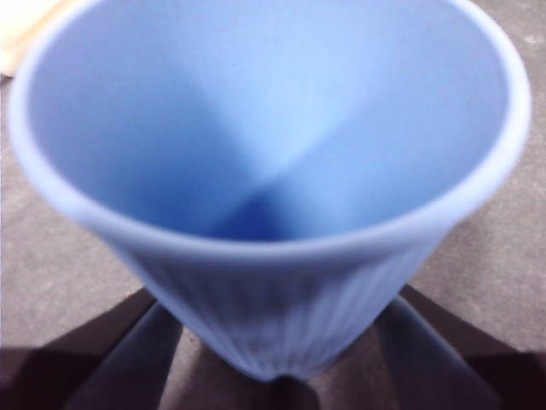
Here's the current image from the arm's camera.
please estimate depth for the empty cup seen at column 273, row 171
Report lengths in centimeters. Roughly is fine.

Estimated at 11 centimeters.

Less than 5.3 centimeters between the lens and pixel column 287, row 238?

no

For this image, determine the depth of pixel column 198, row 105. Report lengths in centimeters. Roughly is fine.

I'd say 9 centimeters.

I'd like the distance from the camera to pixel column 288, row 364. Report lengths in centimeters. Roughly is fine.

Somewhere near 9 centimeters.

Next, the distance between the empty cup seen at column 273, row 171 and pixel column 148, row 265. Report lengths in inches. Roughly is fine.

Roughly 3 inches in a straight line.

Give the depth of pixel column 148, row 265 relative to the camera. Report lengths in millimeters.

Roughly 44 millimeters from the viewpoint.

